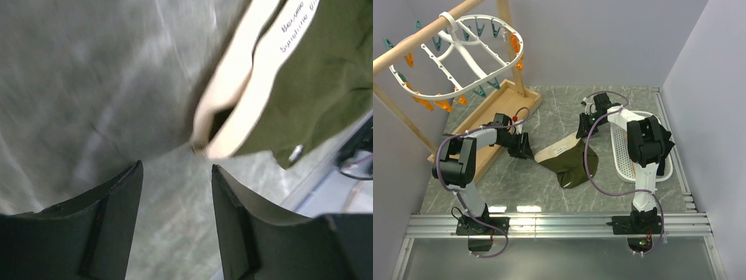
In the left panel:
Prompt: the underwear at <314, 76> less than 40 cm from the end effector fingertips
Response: Yes.

